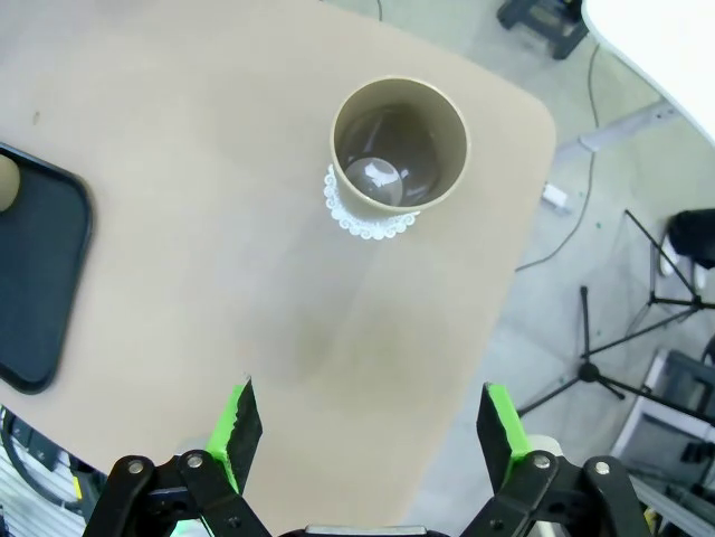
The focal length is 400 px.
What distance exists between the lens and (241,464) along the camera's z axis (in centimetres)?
11.7

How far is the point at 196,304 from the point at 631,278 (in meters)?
1.610

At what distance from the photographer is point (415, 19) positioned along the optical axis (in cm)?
127.2

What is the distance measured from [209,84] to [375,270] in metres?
0.262

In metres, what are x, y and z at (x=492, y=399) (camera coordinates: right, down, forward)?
(0.042, 0.038, 0.120)

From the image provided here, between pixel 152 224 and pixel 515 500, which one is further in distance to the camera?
pixel 152 224

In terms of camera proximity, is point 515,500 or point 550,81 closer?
point 515,500

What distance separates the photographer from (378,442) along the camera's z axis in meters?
0.398

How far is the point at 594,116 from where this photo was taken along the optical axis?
1.351m

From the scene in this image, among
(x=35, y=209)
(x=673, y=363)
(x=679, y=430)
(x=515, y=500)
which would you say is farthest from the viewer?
(x=673, y=363)

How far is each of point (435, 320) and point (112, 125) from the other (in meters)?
0.405

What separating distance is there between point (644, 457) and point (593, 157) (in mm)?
1297

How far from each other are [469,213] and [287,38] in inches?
10.63

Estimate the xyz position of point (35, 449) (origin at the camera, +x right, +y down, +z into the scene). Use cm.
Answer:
(-54.7, 28.5, 48.1)

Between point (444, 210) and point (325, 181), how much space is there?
12.2 cm

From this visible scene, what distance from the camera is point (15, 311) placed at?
35.3 centimetres

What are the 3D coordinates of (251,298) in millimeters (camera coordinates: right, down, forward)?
(-104, 17, 382)

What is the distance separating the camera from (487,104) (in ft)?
1.311

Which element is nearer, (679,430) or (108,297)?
(108,297)

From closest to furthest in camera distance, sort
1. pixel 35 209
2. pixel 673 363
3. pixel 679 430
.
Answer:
pixel 35 209, pixel 679 430, pixel 673 363

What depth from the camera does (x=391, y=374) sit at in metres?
0.397

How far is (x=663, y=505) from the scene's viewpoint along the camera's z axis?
3.260ft

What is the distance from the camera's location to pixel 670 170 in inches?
54.61
